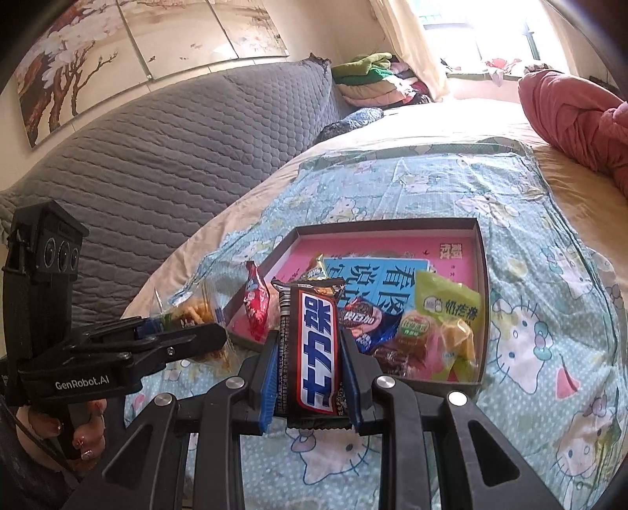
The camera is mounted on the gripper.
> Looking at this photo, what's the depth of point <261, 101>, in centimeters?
89.7 centimeters
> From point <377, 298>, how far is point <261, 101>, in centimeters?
109.1 centimeters
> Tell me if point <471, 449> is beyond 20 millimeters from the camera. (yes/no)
yes
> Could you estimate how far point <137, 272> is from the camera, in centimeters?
55.9 centimeters
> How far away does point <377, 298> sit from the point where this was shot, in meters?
0.264 meters
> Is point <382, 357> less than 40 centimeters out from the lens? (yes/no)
yes
